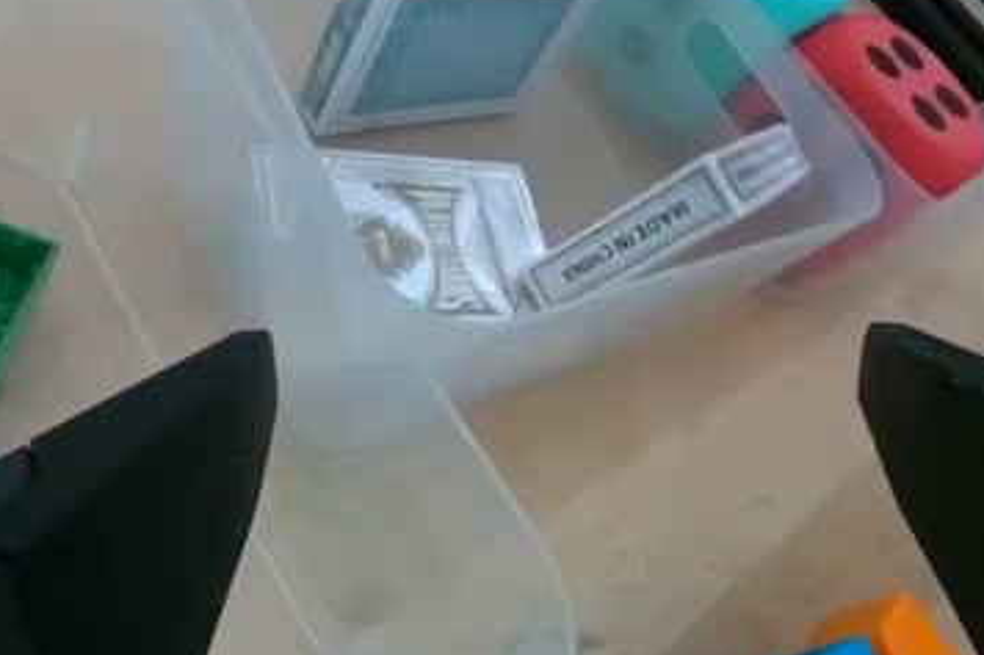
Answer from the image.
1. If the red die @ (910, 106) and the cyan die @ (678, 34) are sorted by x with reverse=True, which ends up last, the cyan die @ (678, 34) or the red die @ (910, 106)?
the cyan die
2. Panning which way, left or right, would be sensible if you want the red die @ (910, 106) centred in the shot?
right
